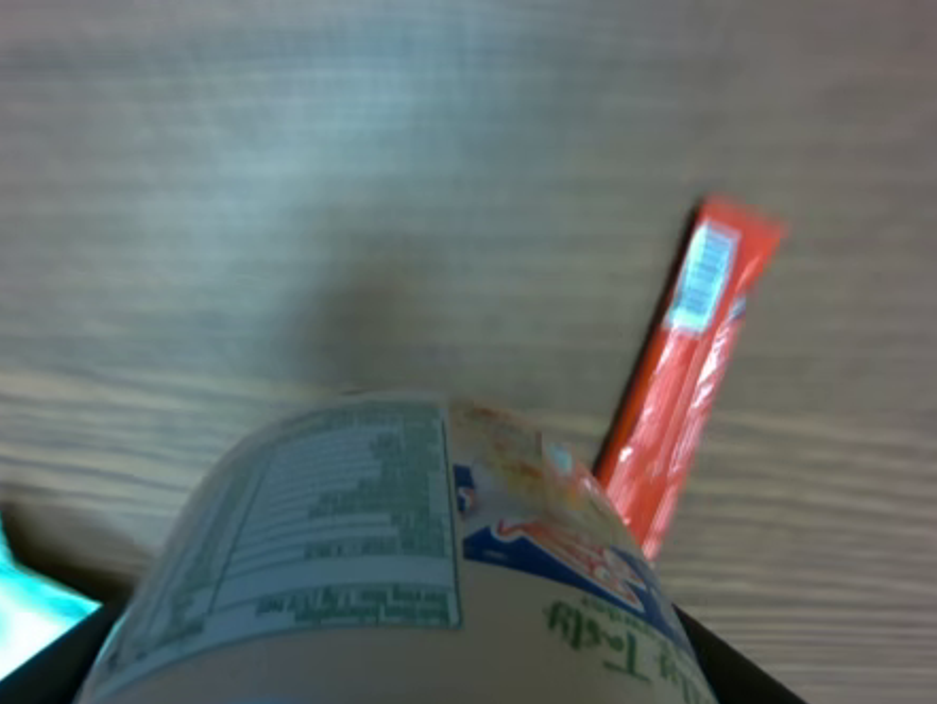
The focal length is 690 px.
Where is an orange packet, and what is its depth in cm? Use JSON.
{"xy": [644, 460], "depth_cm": 23.8}
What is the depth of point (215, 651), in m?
0.060
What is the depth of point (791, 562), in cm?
26.6
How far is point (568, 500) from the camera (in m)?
0.083
